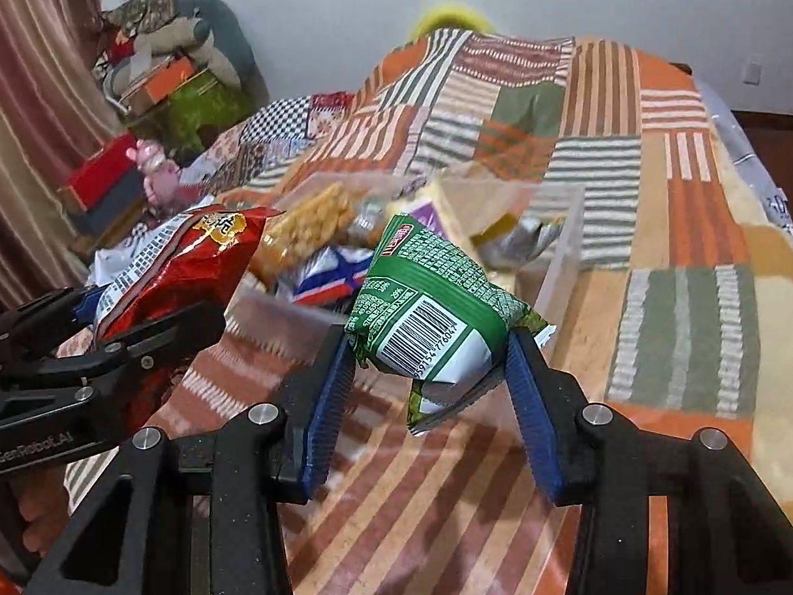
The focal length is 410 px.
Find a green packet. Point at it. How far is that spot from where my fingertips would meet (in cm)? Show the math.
Where the fingertips would meet: pixel (429, 351), depth ≈ 12.9 cm
Green packet: pixel (429, 318), depth ≈ 10.7 cm
Ahead = object depth - fingertip depth = 10.7 - 12.9 = -2.2 cm
Right of the fingertips ≈ 0.0 cm
Down from the fingertips ≈ -1.6 cm
Straight-line distance = √(ahead² + right² + down²) = √((-2.2)² + 0.0² + (-1.6)²) = 2.7 cm
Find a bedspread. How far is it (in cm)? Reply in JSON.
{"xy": [429, 545], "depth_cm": 16.2}
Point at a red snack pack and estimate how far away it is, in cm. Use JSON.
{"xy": [196, 256], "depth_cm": 13.7}
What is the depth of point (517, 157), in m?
0.534
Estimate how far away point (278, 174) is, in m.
0.623
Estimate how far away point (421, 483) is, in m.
0.196
